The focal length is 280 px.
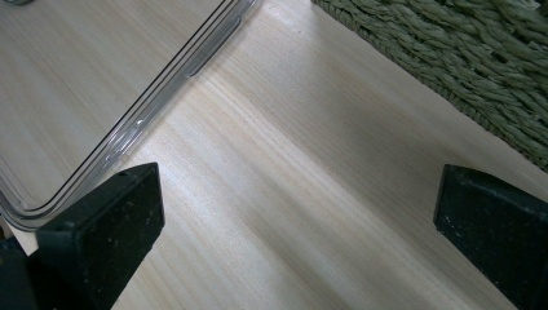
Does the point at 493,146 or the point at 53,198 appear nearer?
the point at 493,146

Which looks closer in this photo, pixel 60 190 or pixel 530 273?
pixel 530 273

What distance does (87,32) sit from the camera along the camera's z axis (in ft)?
0.571

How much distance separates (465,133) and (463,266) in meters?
0.056

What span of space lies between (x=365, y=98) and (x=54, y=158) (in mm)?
175

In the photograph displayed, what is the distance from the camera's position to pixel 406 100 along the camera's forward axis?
13.0cm

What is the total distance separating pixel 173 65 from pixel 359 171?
11.5 cm

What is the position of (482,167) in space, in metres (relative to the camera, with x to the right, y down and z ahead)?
(0.089, 0.005, 0.119)

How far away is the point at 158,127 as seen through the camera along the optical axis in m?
0.152

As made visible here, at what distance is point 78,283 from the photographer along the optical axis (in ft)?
0.180

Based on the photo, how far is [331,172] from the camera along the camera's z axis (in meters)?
0.130

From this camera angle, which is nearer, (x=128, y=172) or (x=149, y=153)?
(x=128, y=172)

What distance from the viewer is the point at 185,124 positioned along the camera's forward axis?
0.490 ft

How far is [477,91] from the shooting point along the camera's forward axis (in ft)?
0.337

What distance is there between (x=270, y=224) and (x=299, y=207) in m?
0.015

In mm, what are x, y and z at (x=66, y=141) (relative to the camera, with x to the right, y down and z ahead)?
(-120, -8, 162)

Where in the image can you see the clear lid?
(97, 97)

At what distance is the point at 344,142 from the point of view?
132mm
